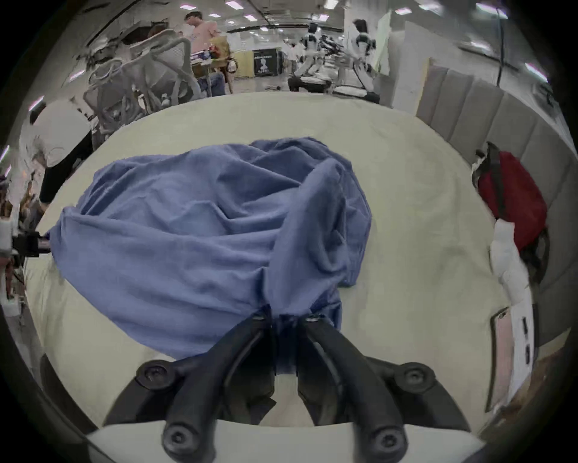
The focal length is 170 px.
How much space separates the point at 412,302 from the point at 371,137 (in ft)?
1.180

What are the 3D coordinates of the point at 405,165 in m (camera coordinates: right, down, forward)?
(0.228, -0.130, 0.268)

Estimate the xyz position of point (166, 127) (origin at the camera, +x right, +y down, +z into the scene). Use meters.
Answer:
(-0.417, -0.356, 0.413)

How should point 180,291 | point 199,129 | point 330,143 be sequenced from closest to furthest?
point 180,291
point 330,143
point 199,129

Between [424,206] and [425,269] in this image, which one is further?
[424,206]

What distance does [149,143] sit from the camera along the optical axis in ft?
1.141

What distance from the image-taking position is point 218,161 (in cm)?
17.6

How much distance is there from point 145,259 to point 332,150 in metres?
0.316

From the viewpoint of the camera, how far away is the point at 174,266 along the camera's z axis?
0.420 feet

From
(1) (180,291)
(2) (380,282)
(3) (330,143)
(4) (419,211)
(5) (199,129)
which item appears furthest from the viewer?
(5) (199,129)

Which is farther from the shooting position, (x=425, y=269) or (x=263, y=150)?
(x=263, y=150)

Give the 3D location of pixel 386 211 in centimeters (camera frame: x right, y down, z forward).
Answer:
(12.4, -2.6, 19.6)

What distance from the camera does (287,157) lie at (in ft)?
0.608

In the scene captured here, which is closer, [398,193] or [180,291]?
[180,291]

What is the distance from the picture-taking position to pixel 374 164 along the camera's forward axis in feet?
0.846

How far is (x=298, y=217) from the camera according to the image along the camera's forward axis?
0.392 feet

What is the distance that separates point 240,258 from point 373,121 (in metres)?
0.548

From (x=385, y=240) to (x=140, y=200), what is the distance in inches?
12.28

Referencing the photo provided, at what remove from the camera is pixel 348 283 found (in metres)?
0.138

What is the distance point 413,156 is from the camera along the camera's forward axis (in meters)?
0.294

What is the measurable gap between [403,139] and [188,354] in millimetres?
574

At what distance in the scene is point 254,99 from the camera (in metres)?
0.526

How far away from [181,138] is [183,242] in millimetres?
355
